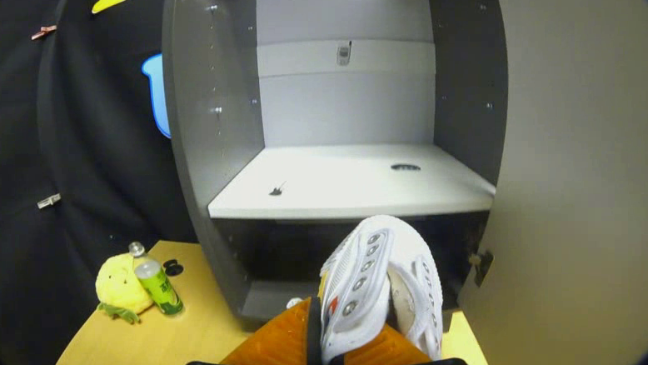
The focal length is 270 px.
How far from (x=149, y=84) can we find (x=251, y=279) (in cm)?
59.8

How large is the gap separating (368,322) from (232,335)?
452mm

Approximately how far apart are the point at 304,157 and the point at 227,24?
278 mm

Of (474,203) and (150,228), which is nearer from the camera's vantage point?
(474,203)

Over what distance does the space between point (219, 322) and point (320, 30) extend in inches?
26.72

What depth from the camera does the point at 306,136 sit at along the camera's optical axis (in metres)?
0.530

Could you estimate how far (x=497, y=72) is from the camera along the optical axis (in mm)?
250

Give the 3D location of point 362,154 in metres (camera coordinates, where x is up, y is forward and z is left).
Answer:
(0.054, 0.454, -0.065)

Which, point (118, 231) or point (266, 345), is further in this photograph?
point (118, 231)

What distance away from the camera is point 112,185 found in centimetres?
64.0

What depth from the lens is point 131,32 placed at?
0.492 m

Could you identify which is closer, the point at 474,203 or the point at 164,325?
the point at 474,203

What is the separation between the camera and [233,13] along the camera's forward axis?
0.336 meters

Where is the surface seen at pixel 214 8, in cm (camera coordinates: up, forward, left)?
(26.9, 27.4, 14.8)

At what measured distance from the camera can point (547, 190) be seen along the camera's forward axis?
169mm

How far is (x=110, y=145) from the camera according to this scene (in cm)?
58.8

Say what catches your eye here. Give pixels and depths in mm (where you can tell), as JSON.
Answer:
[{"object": "shoe cabinet", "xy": [205, 82], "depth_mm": 282}, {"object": "white shoe", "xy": [359, 287]}]

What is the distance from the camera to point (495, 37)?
0.754 feet
